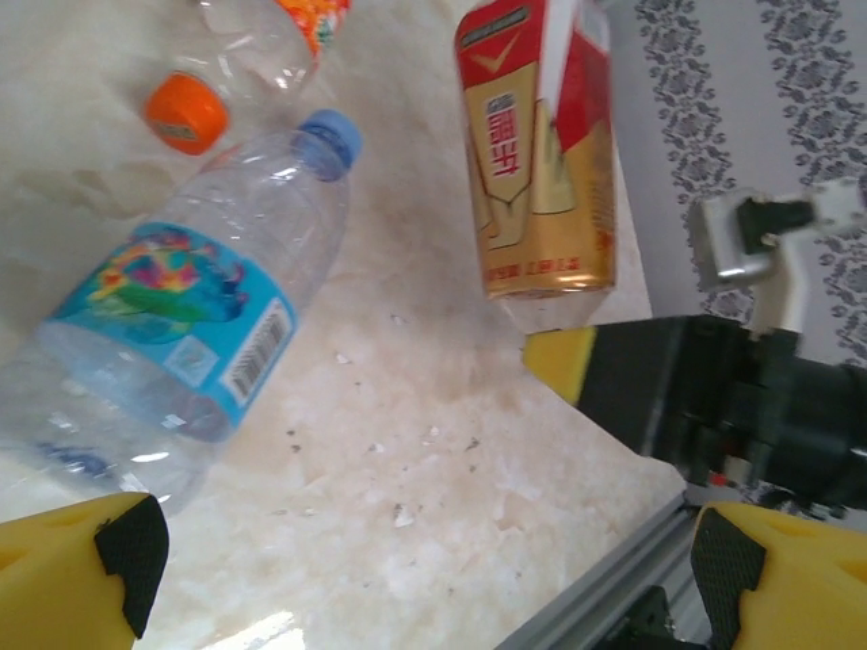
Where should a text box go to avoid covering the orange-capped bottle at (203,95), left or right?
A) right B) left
A) right
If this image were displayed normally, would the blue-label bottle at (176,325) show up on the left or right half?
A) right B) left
B) left
